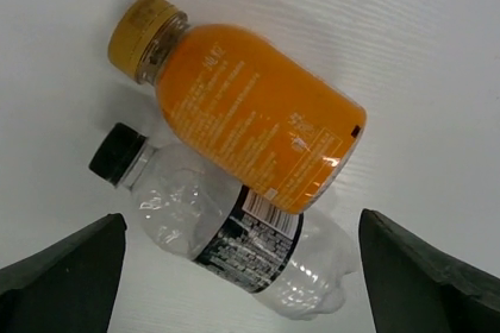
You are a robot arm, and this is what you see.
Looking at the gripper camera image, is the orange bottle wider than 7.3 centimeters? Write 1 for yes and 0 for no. 0
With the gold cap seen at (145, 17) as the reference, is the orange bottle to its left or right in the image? right
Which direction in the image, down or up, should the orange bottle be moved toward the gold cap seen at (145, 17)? up
